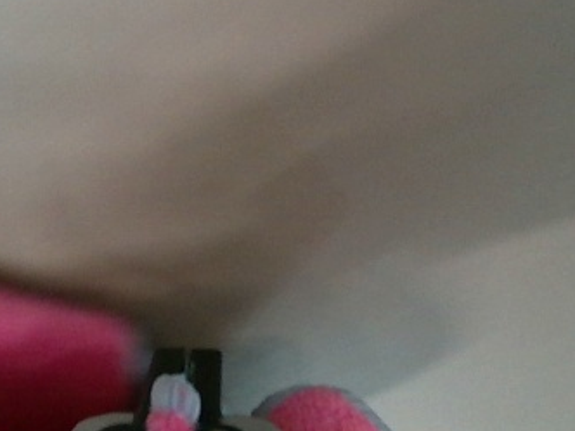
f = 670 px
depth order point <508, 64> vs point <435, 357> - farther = point <435, 357>
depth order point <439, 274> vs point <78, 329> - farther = point <439, 274>
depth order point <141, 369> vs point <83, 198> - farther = point <141, 369>
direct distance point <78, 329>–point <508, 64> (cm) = 11
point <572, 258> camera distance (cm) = 18
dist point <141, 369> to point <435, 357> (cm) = 8
